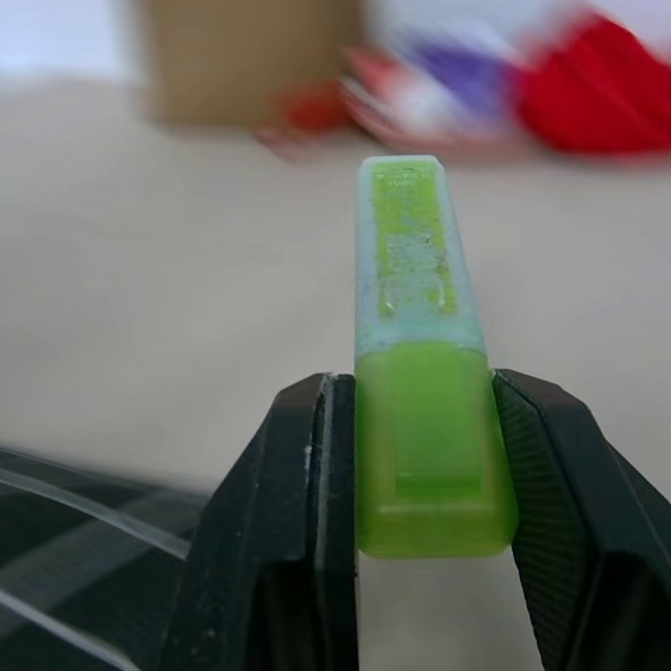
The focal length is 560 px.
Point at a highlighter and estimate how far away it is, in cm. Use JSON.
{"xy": [421, 350], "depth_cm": 9.3}
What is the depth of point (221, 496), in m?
0.064
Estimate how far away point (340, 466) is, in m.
0.070
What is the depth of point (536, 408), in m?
0.077
